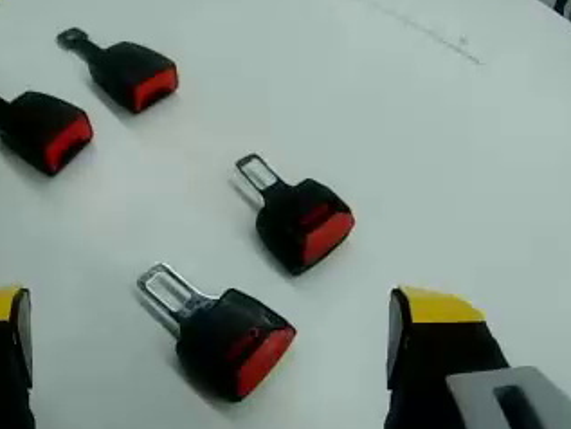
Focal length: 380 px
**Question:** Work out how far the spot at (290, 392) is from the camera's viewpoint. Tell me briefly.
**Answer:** The depth is 0.212 m.

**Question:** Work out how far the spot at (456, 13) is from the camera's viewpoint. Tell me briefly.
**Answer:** The depth is 0.594 m.

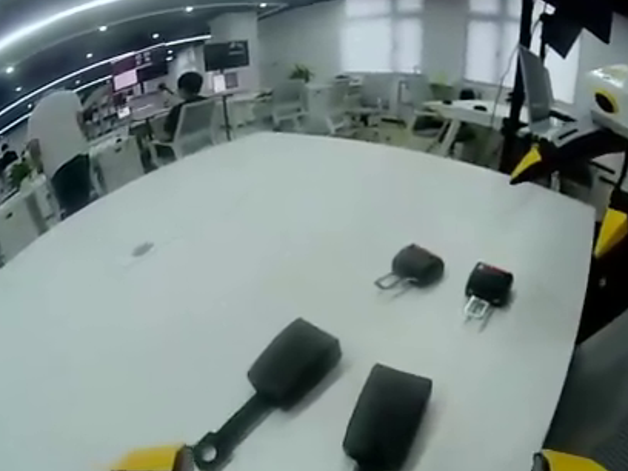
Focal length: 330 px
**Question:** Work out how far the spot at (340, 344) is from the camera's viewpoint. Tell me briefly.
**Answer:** The depth is 0.290 m.

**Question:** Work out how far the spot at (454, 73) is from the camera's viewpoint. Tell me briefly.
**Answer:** The depth is 3.637 m.

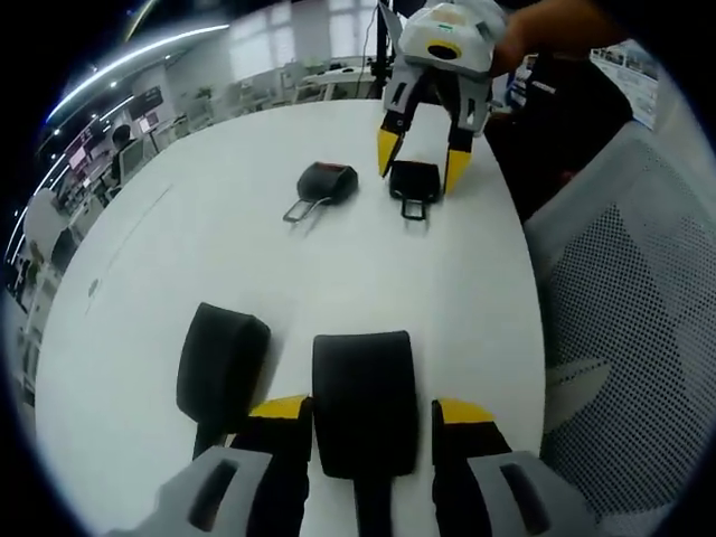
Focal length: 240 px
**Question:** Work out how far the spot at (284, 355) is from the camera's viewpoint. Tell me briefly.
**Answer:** The depth is 0.140 m.

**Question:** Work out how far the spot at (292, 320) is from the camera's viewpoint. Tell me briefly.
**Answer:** The depth is 0.153 m.

